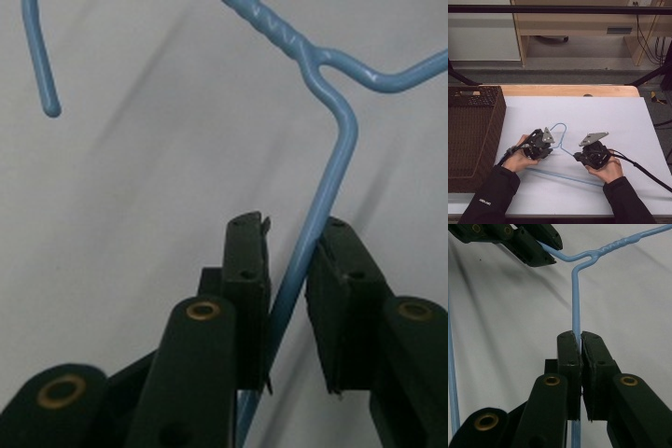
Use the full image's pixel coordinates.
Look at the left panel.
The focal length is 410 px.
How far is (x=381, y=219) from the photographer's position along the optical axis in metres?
0.122

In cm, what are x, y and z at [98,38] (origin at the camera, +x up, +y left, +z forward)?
(7.7, 5.2, 17.0)

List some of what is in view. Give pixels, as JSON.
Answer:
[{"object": "wire", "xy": [344, 142]}]

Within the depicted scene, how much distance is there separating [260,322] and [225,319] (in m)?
0.010

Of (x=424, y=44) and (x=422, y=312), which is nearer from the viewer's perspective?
(x=422, y=312)

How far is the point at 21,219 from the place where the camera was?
153 millimetres

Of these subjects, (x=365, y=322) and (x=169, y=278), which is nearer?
(x=365, y=322)

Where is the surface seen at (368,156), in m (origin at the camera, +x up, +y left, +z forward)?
(0.022, -0.047, 0.128)

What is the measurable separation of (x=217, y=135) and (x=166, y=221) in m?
0.035

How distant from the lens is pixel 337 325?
75 millimetres

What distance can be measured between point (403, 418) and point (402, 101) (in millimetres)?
103

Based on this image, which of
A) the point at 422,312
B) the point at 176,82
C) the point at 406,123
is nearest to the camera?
the point at 422,312

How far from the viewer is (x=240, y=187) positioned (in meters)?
0.136

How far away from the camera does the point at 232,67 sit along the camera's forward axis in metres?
0.150

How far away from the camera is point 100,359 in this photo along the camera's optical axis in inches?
5.14

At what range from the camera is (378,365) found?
7.2 centimetres

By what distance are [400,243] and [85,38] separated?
0.487ft

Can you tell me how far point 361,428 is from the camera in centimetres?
10.7
